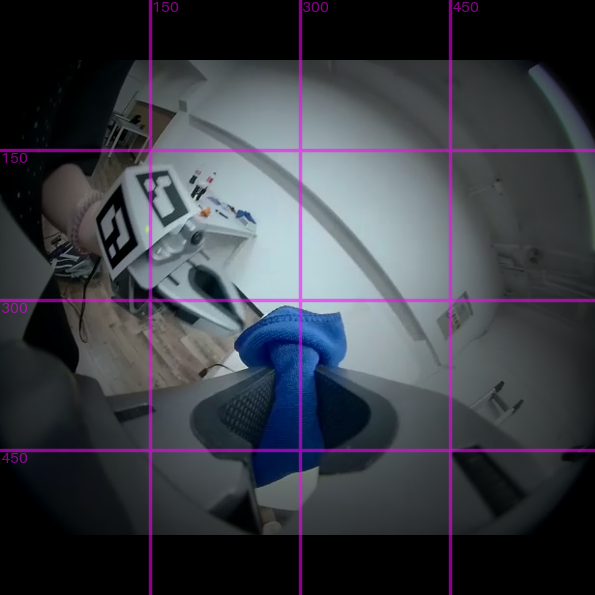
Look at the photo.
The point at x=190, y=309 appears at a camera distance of 0.4 ft.
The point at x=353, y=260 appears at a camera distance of 5.0 ft.
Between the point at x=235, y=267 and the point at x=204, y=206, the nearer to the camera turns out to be the point at x=204, y=206.
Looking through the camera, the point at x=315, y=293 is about 5.5 ft away.
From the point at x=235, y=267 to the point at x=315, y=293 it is 3.5 ft.
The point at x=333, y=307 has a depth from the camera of 5.5 ft.
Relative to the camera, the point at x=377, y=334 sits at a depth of 5.5 ft.
